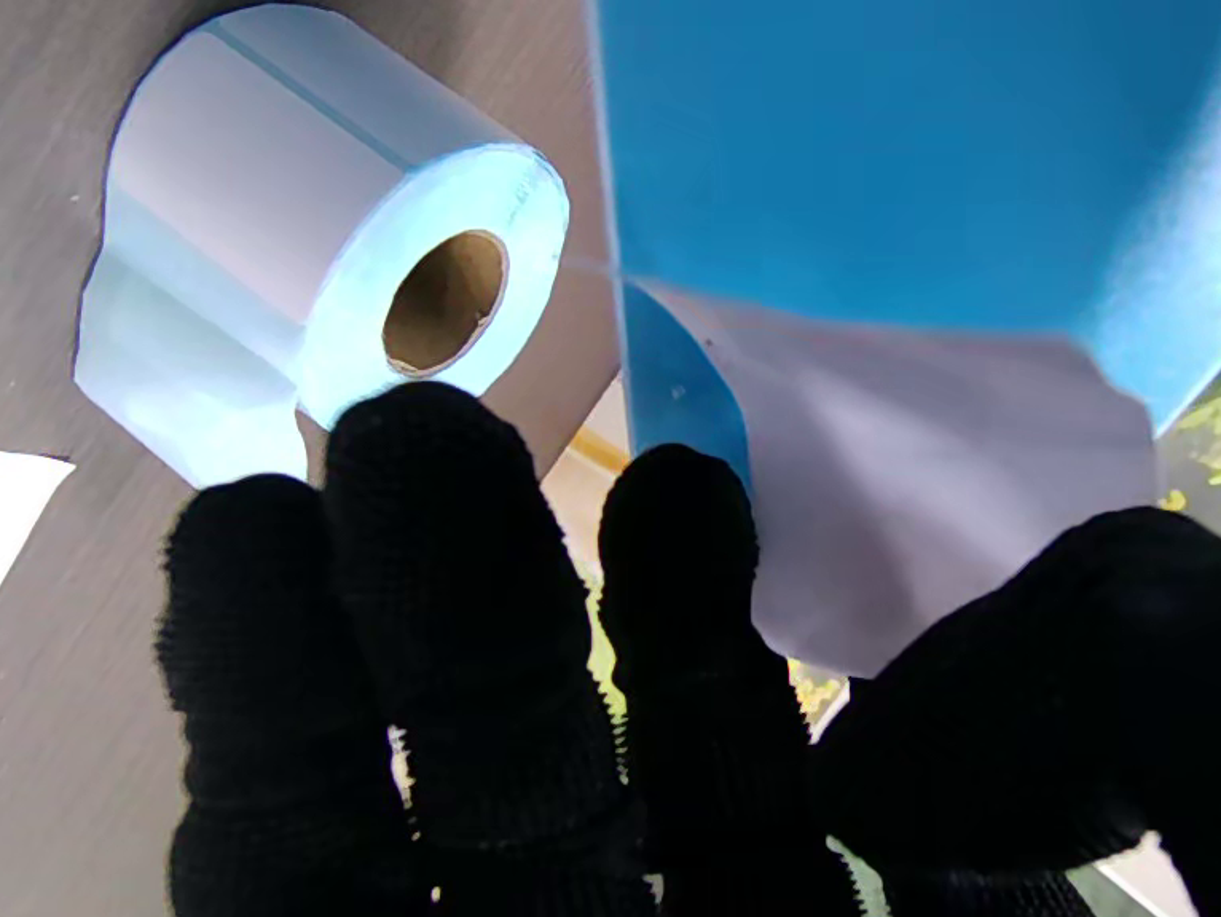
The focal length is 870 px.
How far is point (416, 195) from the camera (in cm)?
18.3
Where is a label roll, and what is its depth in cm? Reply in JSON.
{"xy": [324, 238], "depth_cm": 17.6}
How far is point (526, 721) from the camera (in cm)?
8.5
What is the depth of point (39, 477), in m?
0.226
